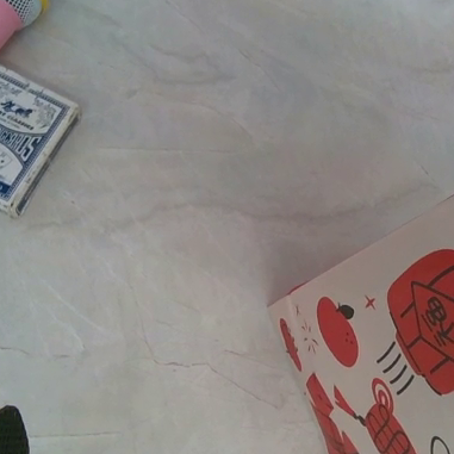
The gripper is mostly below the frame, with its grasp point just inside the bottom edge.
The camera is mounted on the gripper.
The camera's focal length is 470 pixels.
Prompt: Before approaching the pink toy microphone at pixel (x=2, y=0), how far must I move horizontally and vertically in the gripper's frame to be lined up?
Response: 16.6 centimetres left / 9.1 centimetres up

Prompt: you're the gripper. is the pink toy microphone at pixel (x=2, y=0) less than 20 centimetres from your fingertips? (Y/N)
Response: N

